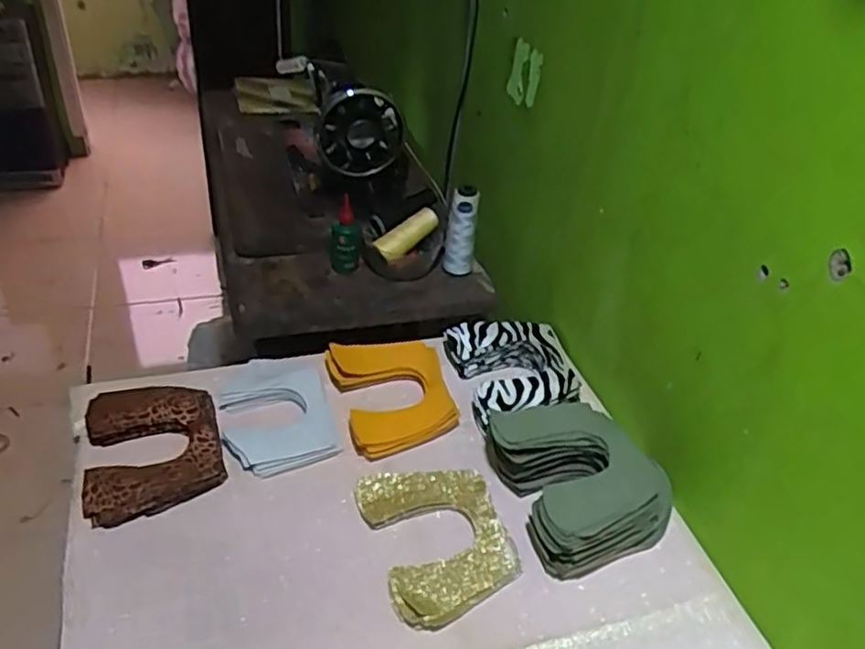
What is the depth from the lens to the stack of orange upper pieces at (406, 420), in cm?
81.6
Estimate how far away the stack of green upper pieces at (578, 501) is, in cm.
72.9
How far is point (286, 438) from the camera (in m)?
0.774
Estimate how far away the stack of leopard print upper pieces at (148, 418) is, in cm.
74.2
